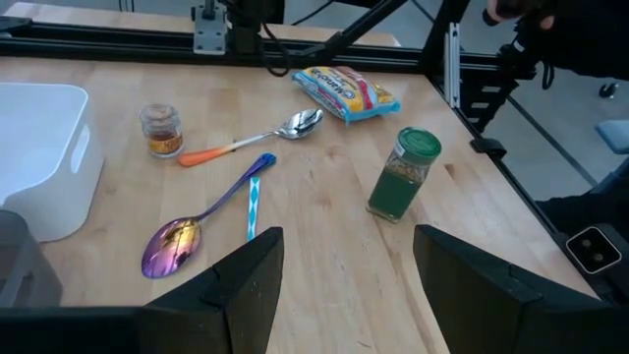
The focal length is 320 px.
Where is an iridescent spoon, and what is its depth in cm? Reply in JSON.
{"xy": [173, 244], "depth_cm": 29.8}
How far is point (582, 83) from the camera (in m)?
2.82
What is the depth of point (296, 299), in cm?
29.6
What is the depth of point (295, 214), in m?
0.36
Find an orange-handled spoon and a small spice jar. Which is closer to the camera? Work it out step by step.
Orange-handled spoon: at (298, 127), depth ≈ 43.9 cm
Small spice jar: at (416, 151), depth ≈ 30.3 cm
Comparison: 30.3 < 43.9
Closer: small spice jar
